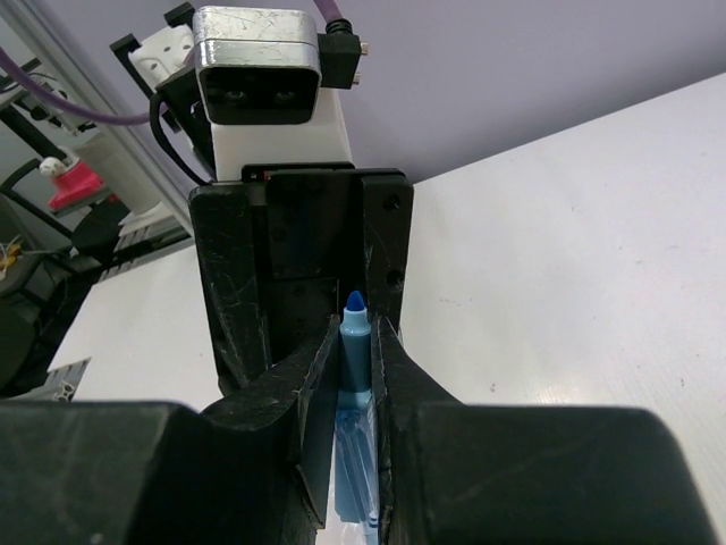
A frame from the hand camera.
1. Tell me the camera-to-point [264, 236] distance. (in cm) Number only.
19.2
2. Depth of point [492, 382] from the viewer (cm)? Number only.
44.4
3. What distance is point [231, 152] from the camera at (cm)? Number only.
18.4
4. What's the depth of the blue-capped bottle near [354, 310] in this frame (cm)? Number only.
13.9
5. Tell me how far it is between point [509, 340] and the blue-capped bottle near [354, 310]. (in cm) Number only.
36.9
